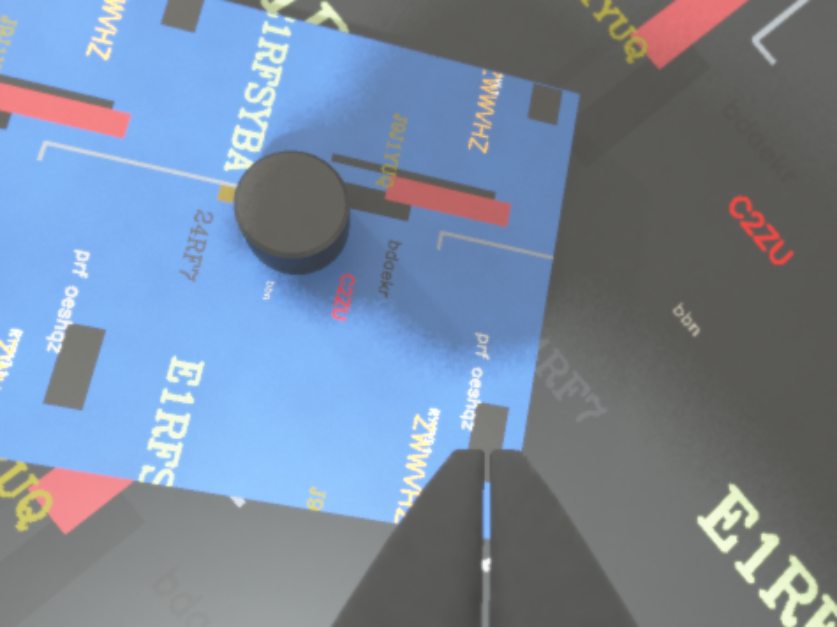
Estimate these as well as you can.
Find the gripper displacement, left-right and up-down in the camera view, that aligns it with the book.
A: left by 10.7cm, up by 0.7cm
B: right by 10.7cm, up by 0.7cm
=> A
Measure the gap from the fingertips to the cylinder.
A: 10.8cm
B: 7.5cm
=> A
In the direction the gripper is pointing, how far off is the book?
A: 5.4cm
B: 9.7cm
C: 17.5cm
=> B
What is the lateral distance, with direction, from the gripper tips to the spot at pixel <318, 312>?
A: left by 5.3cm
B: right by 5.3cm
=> A
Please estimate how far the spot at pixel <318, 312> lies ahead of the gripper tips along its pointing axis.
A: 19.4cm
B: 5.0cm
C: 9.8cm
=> C
